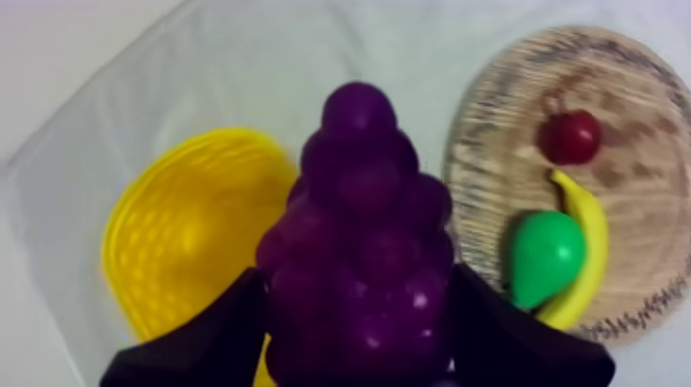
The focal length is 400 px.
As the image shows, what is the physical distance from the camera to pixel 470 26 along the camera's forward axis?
0.352 metres

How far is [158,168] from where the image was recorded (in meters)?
0.286

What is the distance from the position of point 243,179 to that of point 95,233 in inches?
8.61

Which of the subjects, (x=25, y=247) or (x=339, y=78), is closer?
(x=339, y=78)

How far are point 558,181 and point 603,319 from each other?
15.2 centimetres

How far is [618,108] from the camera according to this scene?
32.8cm

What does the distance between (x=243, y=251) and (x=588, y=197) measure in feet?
1.092

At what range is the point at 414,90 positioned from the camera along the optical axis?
362mm

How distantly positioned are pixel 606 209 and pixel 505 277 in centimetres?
12.7

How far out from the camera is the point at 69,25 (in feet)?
1.073

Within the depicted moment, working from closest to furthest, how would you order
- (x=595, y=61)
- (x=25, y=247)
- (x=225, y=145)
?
(x=225, y=145)
(x=595, y=61)
(x=25, y=247)

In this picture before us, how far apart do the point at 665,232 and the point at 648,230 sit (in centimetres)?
2.6

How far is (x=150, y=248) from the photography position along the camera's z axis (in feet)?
1.122

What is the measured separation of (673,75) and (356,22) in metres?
0.352

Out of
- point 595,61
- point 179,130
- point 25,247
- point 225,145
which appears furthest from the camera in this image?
point 25,247

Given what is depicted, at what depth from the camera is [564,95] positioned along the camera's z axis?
0.337 m

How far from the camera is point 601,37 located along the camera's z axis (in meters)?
0.320

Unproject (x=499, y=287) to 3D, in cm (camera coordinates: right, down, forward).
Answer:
(14.3, 8.4, 34.3)

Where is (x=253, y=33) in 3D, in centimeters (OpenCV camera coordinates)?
(-9.6, -17.0, 38.4)

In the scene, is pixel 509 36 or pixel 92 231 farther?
pixel 92 231

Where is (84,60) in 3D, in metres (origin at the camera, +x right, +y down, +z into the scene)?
(-0.320, -0.167, 0.390)

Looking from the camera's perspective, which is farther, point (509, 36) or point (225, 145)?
point (509, 36)

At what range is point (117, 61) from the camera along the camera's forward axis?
1.345 ft
